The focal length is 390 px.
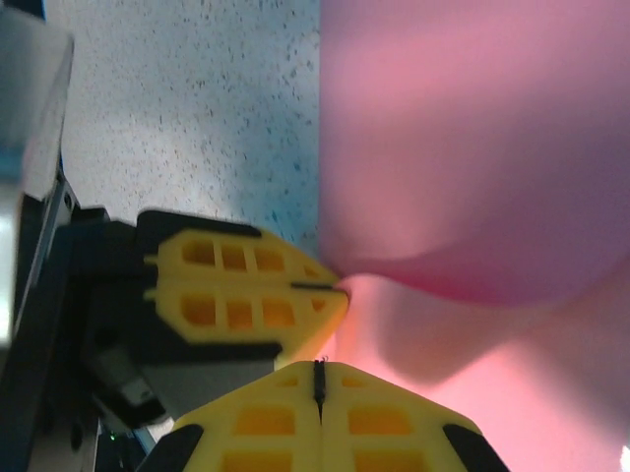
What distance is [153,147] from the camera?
26.8 centimetres

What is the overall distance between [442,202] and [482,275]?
0.074 ft

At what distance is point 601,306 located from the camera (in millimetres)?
81

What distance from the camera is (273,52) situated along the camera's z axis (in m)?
0.15

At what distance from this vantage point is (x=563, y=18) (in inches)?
3.13

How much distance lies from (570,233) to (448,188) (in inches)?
1.23

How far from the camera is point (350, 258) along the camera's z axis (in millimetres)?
136

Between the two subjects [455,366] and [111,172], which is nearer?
[455,366]

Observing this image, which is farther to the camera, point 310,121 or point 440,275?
point 310,121

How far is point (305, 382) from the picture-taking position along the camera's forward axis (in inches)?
3.12

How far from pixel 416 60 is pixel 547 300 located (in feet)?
0.23

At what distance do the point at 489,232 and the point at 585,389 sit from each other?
4.1cm

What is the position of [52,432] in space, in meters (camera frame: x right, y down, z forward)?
(-0.056, 0.041, 0.081)

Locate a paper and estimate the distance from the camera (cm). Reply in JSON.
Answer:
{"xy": [472, 147], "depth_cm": 9.8}

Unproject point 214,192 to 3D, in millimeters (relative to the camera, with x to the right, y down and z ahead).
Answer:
(-55, -26, 208)

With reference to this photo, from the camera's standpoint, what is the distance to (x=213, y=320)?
11.0cm

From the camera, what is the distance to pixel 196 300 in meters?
0.11
